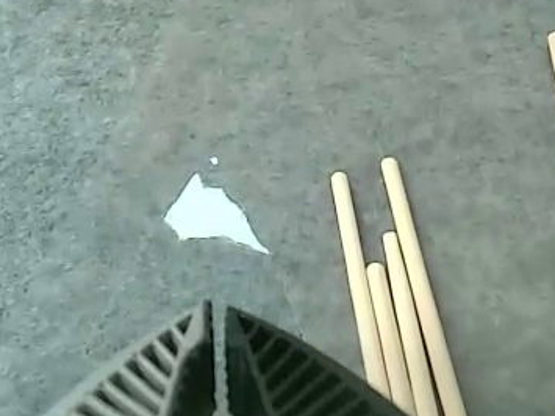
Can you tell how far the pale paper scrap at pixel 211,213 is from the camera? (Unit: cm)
24.4 centimetres
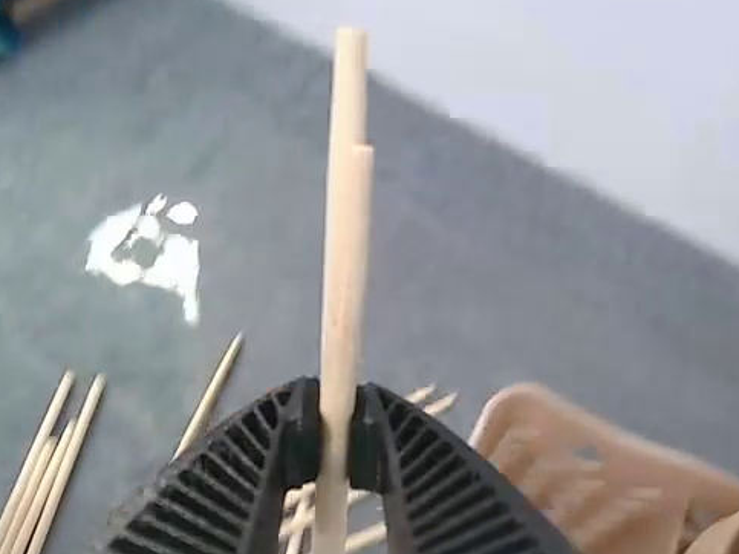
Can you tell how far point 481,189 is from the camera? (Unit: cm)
48.1 centimetres
